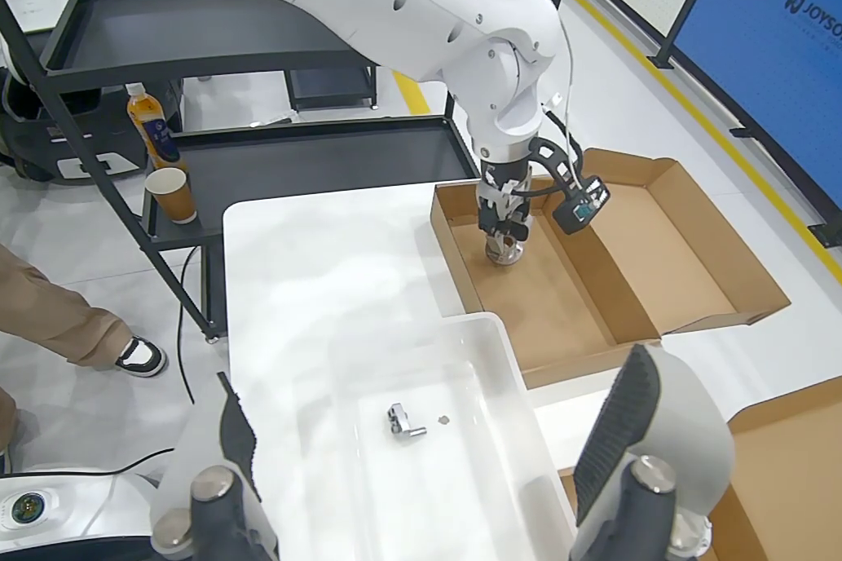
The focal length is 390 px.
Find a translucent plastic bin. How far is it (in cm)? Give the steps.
Pixel: (462, 511)
Edge pixels: (347, 479), (545, 447)
Size in the image = sqrt((545 - 347)^2 + (479 - 447)^2) = 201 px
True size: about 21.1 cm
Depth = focal length * true size / size in the image = 390 * 21.1 / 201 = 40.9 cm
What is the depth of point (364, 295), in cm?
53.1
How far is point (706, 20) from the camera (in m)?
1.797
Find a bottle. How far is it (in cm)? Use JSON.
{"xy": [147, 117], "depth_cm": 70.8}
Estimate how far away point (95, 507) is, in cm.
57.4
